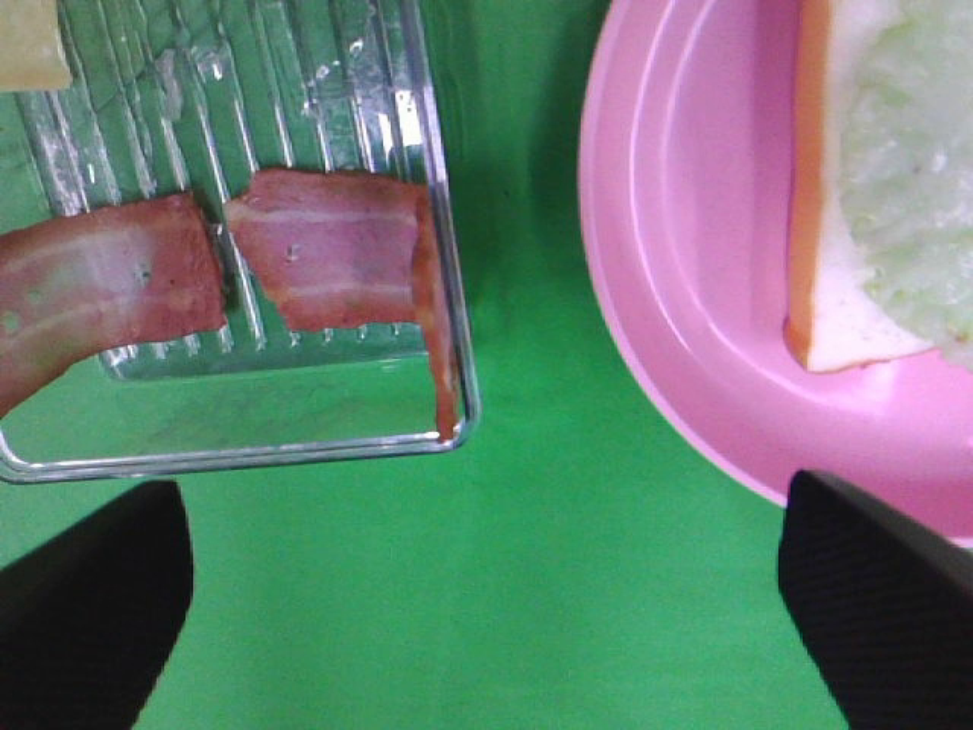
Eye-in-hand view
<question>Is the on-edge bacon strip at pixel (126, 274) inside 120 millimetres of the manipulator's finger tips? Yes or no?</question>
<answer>No</answer>
